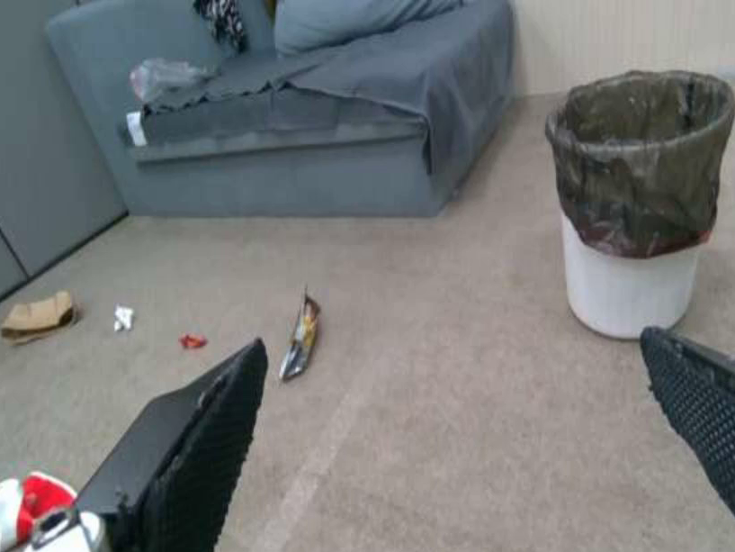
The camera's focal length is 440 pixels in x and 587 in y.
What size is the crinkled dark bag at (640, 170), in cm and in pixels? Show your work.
Physical size ≈ 27.7 cm
Edges: (640, 72), (640, 257)
Size in the image = 257 − 72 = 185 px
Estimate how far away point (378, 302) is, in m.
0.91
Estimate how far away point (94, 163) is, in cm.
159.1
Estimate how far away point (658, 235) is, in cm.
58.3
